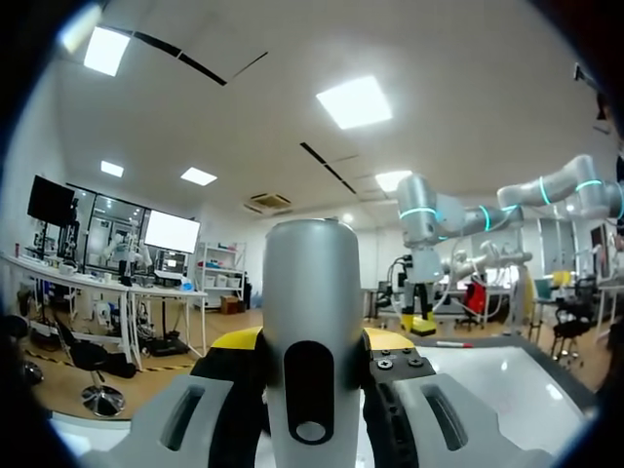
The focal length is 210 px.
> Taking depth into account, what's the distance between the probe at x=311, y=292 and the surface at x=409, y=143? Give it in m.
2.75 metres
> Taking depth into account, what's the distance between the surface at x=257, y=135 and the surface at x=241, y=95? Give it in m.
0.69 metres
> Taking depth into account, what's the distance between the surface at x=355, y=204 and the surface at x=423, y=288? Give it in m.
3.95 metres
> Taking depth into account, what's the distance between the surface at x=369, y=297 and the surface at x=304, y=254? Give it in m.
5.02 metres
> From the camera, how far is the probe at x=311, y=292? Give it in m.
0.08 metres
